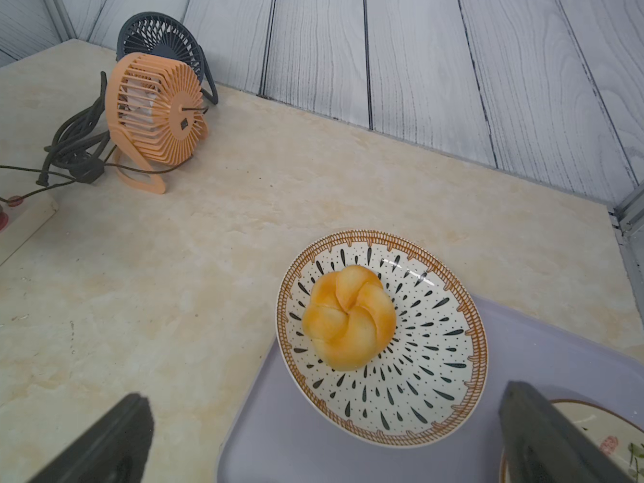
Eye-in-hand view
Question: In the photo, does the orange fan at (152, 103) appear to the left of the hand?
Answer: yes

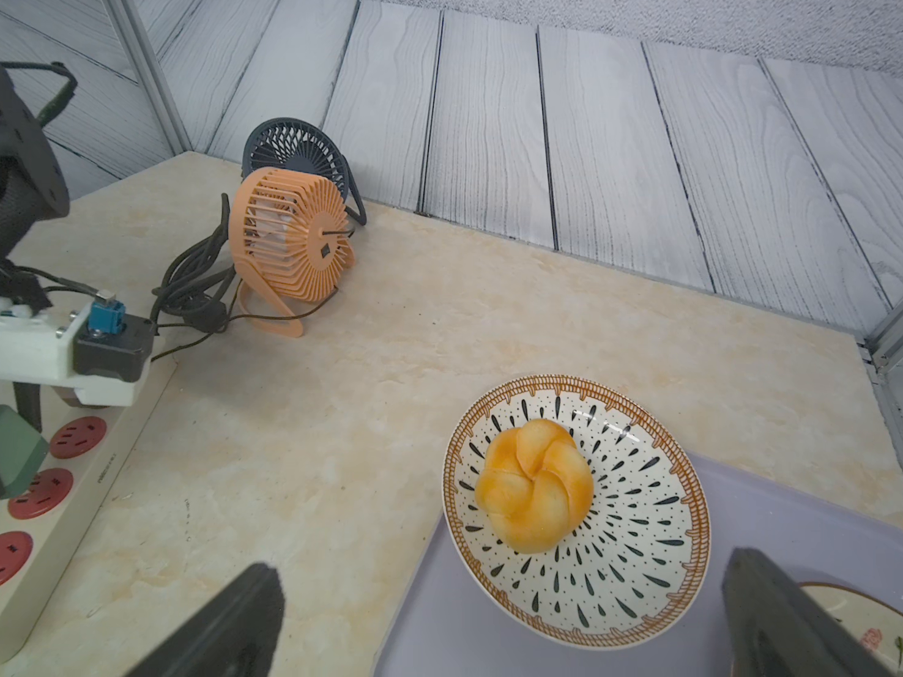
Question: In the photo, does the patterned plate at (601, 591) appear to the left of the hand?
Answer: no

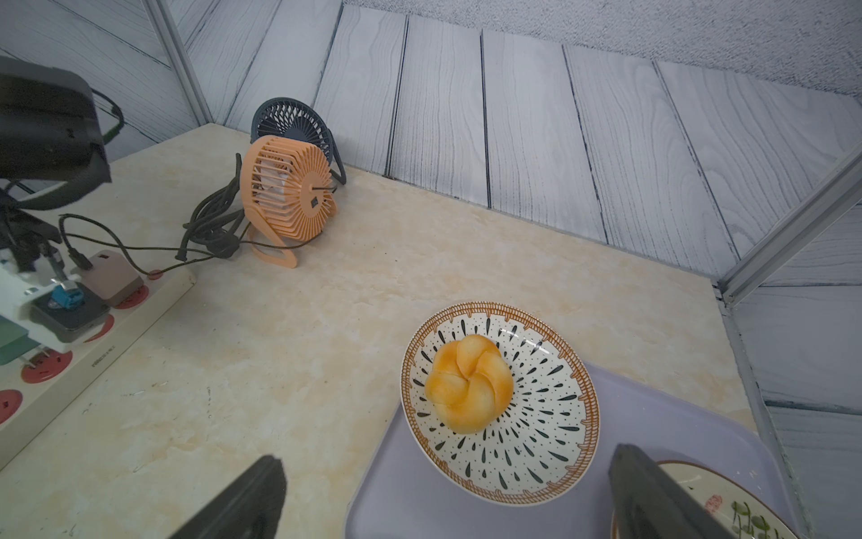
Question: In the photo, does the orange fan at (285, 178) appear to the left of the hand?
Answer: yes

